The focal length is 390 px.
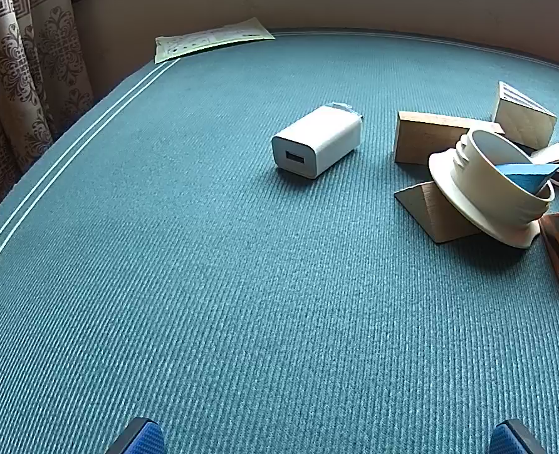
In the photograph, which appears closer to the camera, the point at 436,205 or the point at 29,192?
the point at 436,205

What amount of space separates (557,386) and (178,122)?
282mm

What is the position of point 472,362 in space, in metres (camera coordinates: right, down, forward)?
(0.066, 0.045, 0.114)

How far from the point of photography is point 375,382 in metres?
0.114

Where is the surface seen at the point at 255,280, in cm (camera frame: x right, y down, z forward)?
(-1.0, 2.1, 15.2)

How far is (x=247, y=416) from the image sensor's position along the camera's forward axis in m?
0.109

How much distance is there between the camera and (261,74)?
0.342m

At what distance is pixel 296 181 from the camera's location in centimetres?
20.1

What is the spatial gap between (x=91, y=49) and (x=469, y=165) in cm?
66.3

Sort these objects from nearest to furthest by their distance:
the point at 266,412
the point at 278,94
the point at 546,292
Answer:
the point at 266,412, the point at 546,292, the point at 278,94

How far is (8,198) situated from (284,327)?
241mm

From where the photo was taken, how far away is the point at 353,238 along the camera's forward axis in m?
0.165

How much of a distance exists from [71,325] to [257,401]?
0.090 meters

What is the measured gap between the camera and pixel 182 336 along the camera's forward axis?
135 millimetres

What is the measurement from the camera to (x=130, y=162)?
24.1 centimetres

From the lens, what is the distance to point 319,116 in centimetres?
21.1

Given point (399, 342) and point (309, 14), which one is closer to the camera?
point (399, 342)
